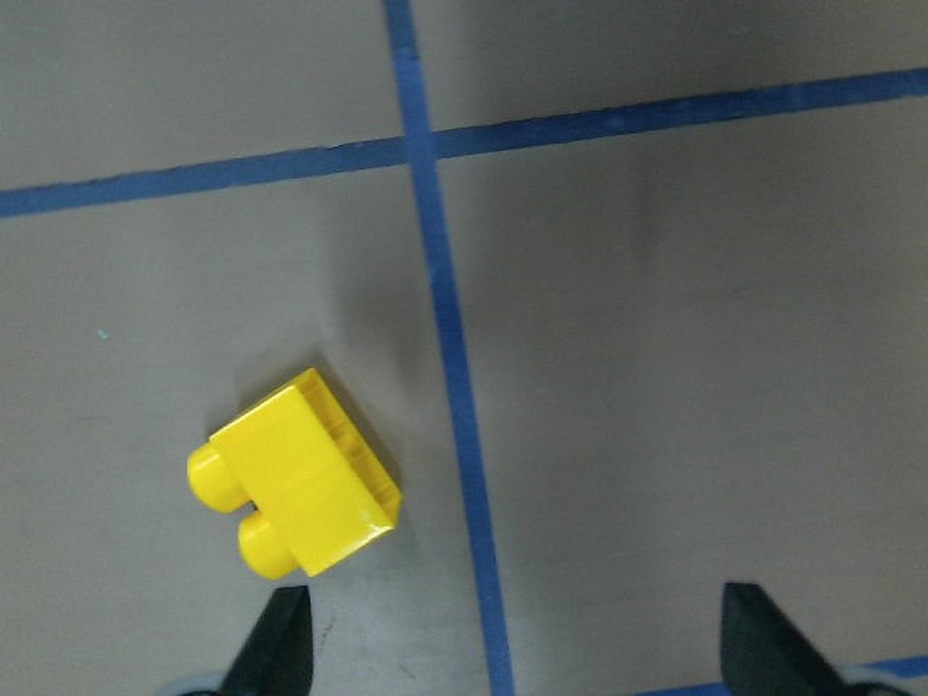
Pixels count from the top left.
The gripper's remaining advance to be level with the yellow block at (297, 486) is 7.8 cm.
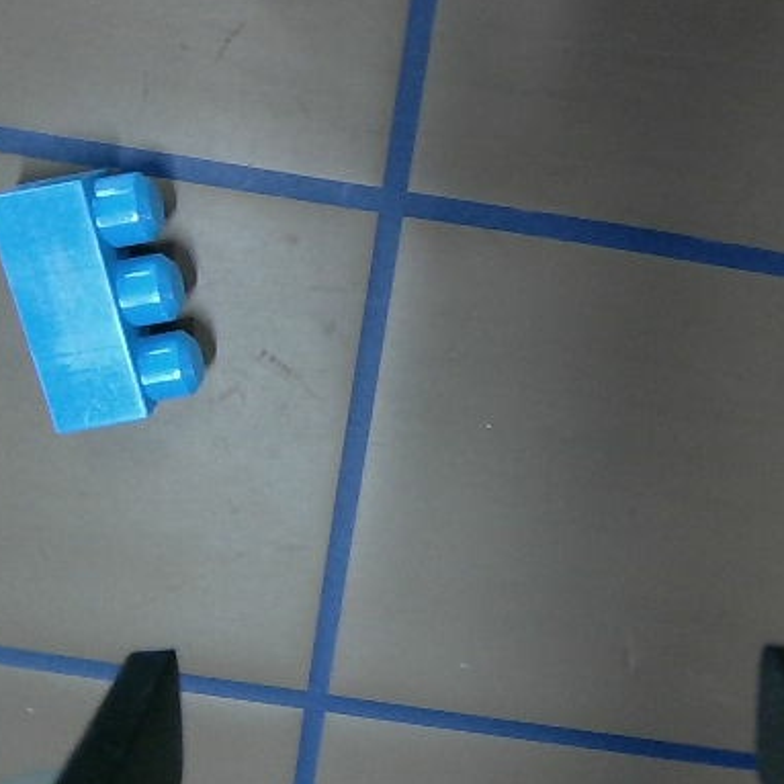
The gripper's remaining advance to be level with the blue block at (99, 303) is 19.9 cm.
